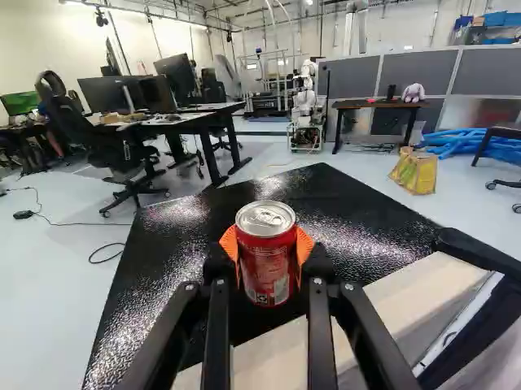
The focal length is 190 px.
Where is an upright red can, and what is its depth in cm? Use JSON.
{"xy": [268, 263], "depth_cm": 16.7}
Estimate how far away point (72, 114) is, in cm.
135.2
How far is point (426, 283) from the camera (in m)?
0.215
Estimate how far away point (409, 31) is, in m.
5.851
